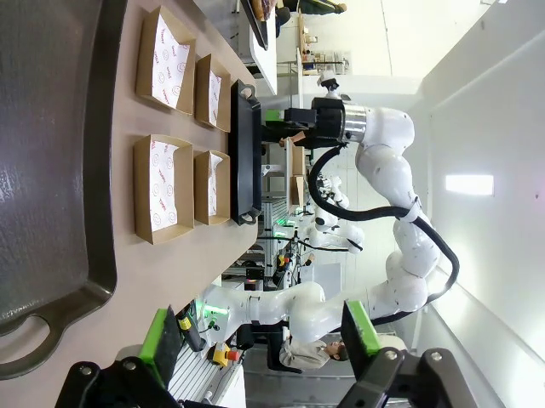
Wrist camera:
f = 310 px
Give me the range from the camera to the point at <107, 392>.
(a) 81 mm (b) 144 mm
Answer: (a) 81 mm
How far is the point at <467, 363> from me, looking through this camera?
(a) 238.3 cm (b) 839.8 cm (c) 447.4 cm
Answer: (a) 238.3 cm
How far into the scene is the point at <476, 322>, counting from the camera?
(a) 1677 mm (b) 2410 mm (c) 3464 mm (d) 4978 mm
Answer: (b) 2410 mm
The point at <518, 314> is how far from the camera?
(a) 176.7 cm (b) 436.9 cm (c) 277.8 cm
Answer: (a) 176.7 cm
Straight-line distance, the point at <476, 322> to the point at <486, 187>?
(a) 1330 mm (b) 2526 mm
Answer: (a) 1330 mm
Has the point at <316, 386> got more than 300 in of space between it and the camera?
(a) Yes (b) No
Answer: (b) No
